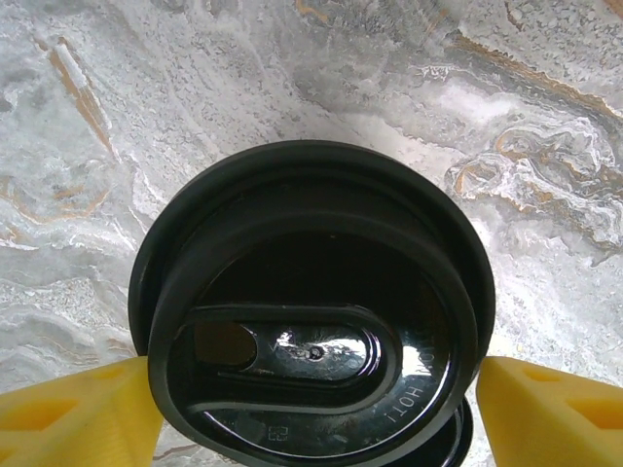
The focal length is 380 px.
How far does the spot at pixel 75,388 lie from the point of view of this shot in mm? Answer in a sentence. The depth of the spot at pixel 75,388 is 72 mm.
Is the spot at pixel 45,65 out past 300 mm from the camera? no
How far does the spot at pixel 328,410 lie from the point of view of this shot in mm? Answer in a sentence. The distance between the lens and the spot at pixel 328,410 is 86 mm.
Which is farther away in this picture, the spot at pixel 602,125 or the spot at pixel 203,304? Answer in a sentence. Between the spot at pixel 602,125 and the spot at pixel 203,304, the more distant from the lens is the spot at pixel 602,125.
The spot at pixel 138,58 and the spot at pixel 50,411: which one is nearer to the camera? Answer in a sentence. Of the two, the spot at pixel 138,58 and the spot at pixel 50,411, the one nearest the camera is the spot at pixel 50,411.
